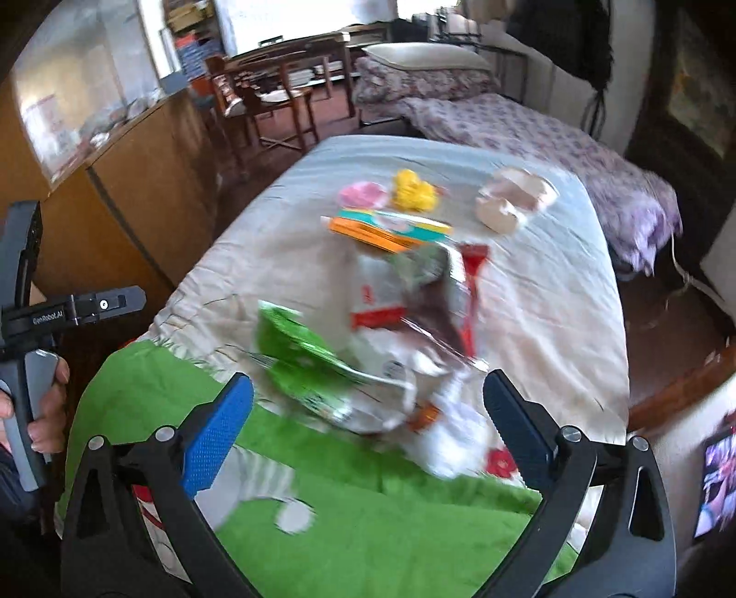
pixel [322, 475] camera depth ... 15.8 centimetres
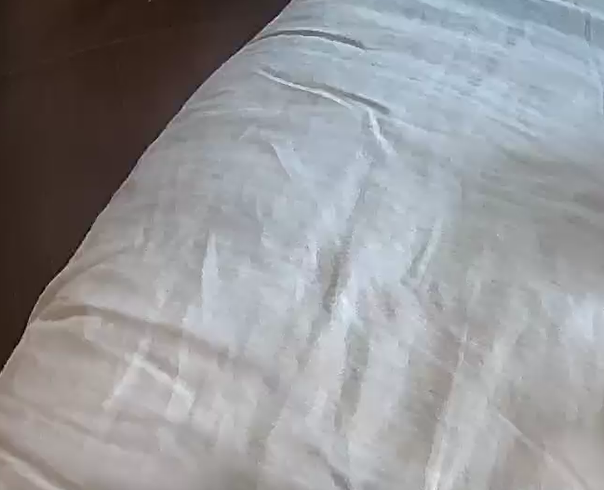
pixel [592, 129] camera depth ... 19.4 centimetres
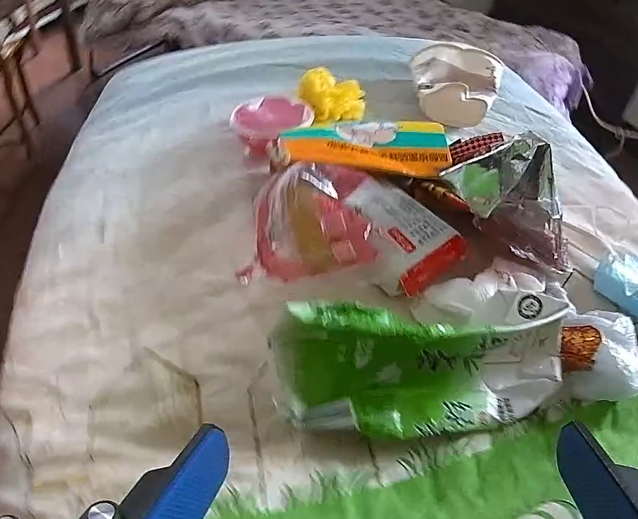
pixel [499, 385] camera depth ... 16.2 centimetres
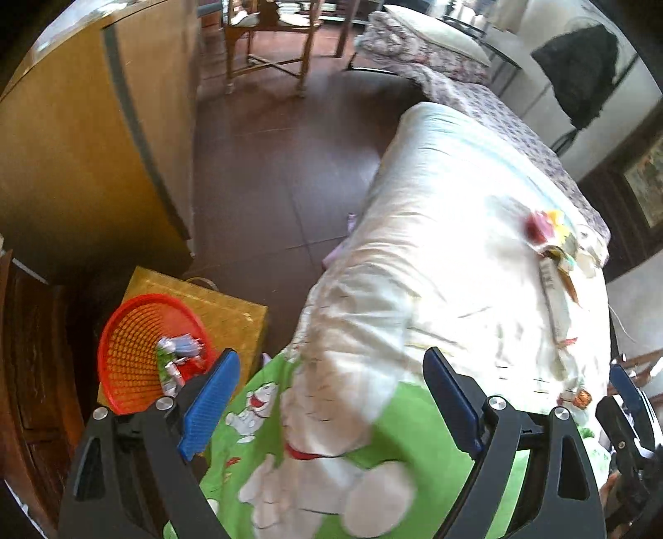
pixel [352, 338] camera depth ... 18.2 centimetres
